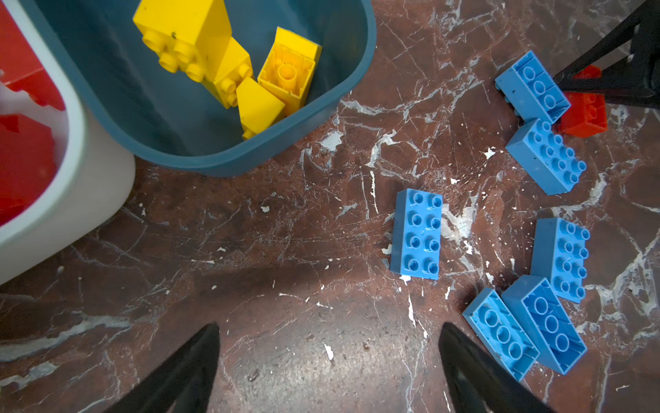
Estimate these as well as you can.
Query: In the camera image, which side of the long blue lego at (x=489, y=317) is the gripper on: left or right?
Result: Left
Query: Compared with the blue brick at (x=530, y=298), is the gripper farther left? Write 1 for yes and 0 for no.
Result: 1
Query: Would a 0.044 metres advance of the gripper push its fingertips past the spot where they're even with the long blue lego at (x=489, y=317)? Write 1 for yes and 0 for no.
Result: 0
